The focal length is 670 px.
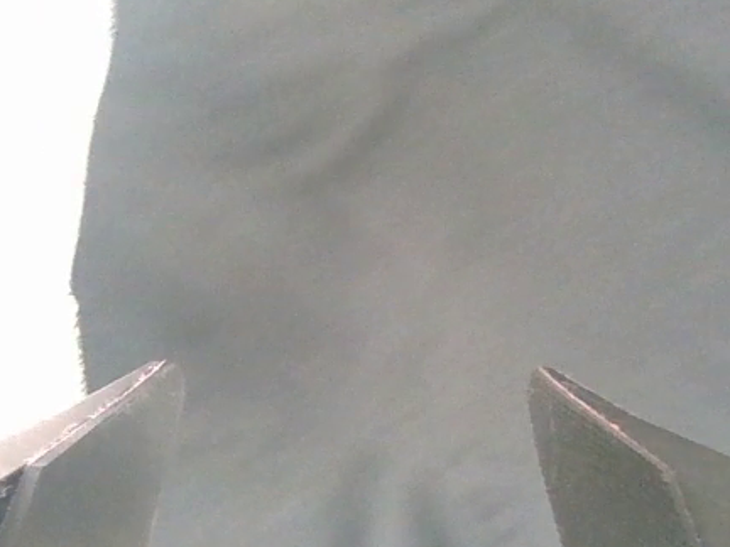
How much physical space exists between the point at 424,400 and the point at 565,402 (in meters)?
0.124

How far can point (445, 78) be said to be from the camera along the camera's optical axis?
0.206m

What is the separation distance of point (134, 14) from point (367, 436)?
0.514ft

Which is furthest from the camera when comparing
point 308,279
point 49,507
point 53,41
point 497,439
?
point 497,439

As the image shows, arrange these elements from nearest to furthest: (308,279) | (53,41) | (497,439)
(53,41) < (308,279) < (497,439)

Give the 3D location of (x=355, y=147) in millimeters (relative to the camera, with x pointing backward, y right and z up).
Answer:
(-208, -3, 39)

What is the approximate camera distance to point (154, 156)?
0.649 feet

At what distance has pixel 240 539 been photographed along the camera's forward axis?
244 millimetres

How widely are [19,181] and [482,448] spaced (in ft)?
0.599

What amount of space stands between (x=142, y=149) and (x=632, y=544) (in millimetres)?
166

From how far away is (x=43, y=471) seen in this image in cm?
7.8

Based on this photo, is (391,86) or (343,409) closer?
(391,86)

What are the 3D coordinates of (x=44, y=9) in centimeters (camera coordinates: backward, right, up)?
(-18.1, -8.8, 7.2)

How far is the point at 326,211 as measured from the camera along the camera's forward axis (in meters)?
0.212

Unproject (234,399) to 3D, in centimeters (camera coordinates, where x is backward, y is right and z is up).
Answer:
(-22.6, -4.5, -4.3)

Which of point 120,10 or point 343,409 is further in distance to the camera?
point 343,409

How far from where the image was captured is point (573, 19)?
208mm

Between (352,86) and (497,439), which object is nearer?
(352,86)

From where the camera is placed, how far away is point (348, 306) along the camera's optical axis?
0.732 ft

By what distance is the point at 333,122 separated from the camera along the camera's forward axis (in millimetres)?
204

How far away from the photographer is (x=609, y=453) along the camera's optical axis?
97 millimetres

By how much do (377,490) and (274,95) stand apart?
0.147 m

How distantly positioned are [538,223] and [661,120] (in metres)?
0.053
